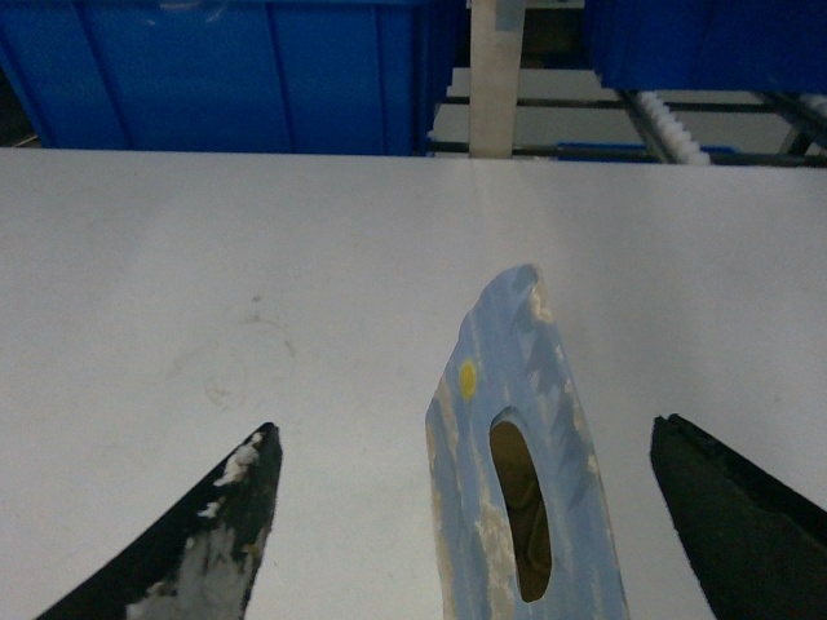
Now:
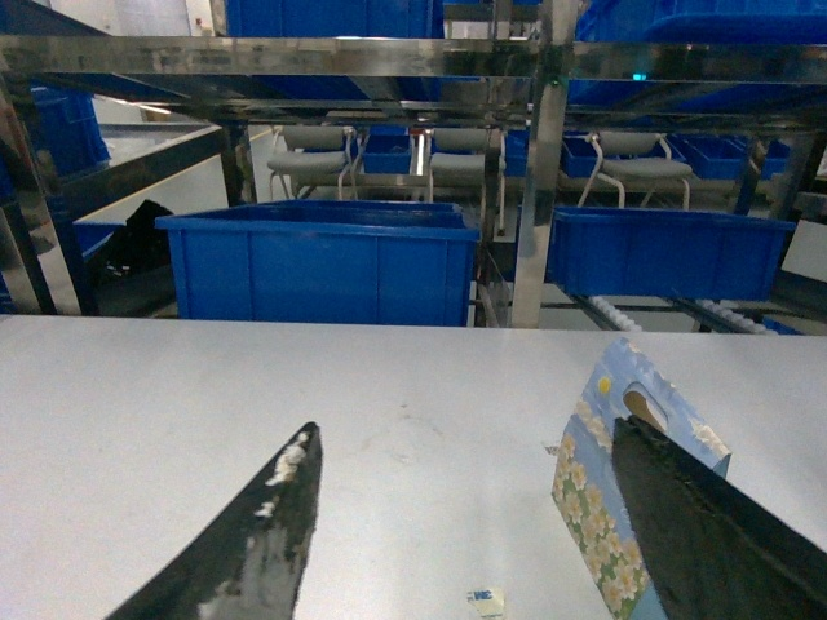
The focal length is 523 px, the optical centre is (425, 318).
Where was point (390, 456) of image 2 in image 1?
[202, 393]
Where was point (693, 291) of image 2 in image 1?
[800, 81]
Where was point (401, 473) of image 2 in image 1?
[206, 426]
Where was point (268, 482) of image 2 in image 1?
on the gripper
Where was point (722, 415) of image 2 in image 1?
[780, 332]
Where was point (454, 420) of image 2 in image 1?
[323, 327]
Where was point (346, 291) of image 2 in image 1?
[241, 96]
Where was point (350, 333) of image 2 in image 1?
[227, 167]
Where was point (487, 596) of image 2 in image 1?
out of view
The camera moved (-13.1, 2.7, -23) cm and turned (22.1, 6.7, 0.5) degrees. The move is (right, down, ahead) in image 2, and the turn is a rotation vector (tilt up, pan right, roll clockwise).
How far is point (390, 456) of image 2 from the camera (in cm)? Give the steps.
Same point in image 1: (202, 393)
Lens distortion: small
Without the rotation = (202, 393) rotated by (-22.1, -6.7, -0.5) degrees = (85, 640)
Shift in x = 85 − 390 = -305 px
Pixels from centre = 85 − 425 = -340 px
Depth = (focal length × move right − pixels from centre × move ahead) / shift = (523 × (-13.1) − (-340) × (-23)) / (-305) = (-6851.3 − 7820) / (-305) = -14671.3 / (-305) = 48.1 cm
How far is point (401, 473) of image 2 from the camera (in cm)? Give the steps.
Same point in image 1: (206, 426)
Lens distortion: small
Without the rotation = (206, 426) rotated by (-22.1, -6.7, -0.5) degrees = (81, 688)
Shift in x = 81 − 401 = -320 px
Pixels from centre = 81 − 425 = -344 px
Depth = (focal length × move right − pixels from centre × move ahead) / shift = (523 × (-13.1) − (-344) × (-23)) / (-320) = (-6851.3 − 7912) / (-320) = -14763.3 / (-320) = 46.1 cm
